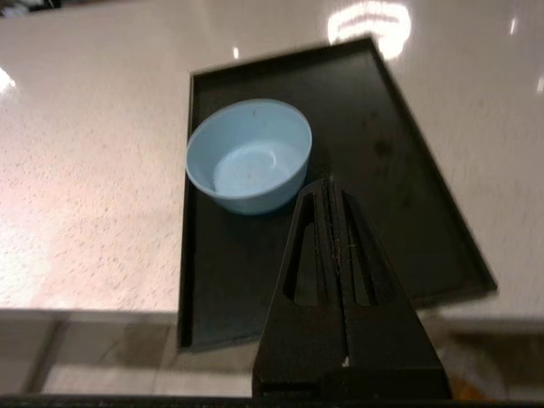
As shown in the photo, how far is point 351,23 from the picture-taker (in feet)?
1.738

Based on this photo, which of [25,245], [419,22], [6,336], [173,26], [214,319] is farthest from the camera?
[6,336]

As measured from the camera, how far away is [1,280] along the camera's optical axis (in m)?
0.374

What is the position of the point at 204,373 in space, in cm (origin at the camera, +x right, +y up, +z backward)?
(-20.7, -51.8, -111.7)

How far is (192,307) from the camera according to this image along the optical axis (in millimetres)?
315

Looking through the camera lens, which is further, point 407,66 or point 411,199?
point 407,66

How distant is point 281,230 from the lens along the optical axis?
1.117 ft

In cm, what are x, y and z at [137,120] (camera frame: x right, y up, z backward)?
(-17.6, 10.9, -48.8)

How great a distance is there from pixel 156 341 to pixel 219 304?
102.9cm

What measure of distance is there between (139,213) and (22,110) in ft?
1.055

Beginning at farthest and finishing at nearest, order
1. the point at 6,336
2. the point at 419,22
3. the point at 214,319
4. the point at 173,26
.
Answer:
the point at 6,336 → the point at 173,26 → the point at 419,22 → the point at 214,319

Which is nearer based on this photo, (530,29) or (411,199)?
(411,199)

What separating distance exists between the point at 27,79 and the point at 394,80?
0.584m

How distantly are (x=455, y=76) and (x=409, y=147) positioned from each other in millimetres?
134

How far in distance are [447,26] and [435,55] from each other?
69mm

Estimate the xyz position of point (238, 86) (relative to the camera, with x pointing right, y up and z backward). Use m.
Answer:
(-0.044, 0.155, -0.485)

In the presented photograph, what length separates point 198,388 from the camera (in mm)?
1085

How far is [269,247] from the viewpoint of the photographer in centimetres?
33.3

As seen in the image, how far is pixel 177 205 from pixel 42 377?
47.61 inches

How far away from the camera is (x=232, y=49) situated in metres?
0.550

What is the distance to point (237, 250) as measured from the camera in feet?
1.113

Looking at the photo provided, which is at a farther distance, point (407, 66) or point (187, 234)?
point (407, 66)

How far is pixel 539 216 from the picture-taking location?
294mm
